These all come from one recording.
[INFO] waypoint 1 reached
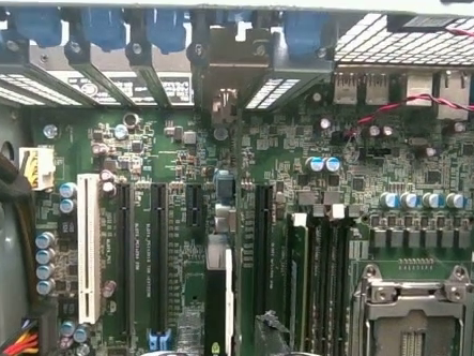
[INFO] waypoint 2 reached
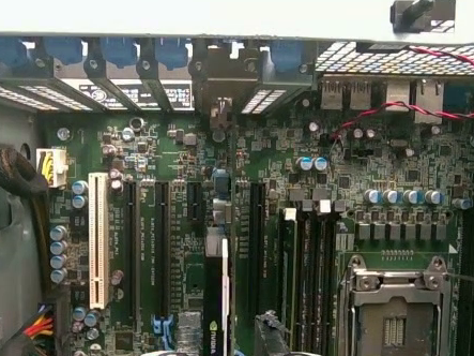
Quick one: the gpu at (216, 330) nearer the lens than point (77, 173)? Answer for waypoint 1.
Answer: yes
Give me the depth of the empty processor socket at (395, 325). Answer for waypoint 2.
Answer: 0.29 meters
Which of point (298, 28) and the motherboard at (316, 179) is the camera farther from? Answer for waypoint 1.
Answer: the motherboard at (316, 179)
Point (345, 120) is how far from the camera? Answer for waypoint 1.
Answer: 0.26 meters
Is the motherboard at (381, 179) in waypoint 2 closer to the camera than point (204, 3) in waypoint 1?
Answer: no
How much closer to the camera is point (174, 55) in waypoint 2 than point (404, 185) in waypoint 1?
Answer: 0.11 meters
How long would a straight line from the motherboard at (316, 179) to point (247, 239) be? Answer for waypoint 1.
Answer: 0.05 meters
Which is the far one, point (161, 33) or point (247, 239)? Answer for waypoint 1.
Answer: point (247, 239)
